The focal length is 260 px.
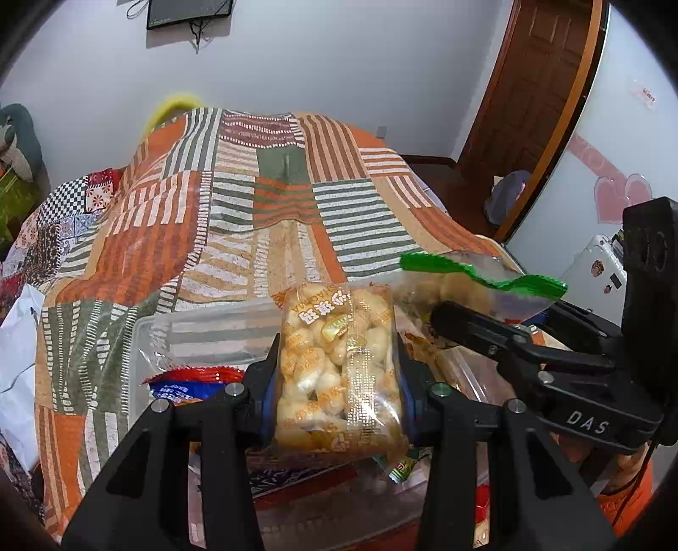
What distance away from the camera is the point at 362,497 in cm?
13.5

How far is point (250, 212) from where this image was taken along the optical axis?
1.345 ft

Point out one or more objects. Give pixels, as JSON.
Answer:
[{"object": "clear plastic bin", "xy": [153, 339]}]

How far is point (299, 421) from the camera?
72mm

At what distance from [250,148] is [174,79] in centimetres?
96.5

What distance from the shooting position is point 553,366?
0.253ft

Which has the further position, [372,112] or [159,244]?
[372,112]

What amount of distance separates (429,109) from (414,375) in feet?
6.751

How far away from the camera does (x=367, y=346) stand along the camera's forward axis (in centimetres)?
9.3

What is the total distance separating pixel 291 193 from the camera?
1.517 feet

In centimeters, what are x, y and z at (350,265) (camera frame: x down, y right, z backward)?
(-1.1, 1.3, -34.2)

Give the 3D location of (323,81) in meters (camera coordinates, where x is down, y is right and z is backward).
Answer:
(-1.081, -0.093, -1.168)

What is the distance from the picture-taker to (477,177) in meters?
1.847

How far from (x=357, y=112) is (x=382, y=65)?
1.205 feet

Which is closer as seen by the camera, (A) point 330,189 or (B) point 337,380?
(B) point 337,380

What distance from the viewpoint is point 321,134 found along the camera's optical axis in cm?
55.7

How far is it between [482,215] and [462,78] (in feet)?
3.597

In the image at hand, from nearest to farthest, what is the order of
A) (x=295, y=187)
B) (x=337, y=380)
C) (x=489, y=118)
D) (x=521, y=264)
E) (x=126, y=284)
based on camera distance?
(x=337, y=380) → (x=126, y=284) → (x=295, y=187) → (x=521, y=264) → (x=489, y=118)
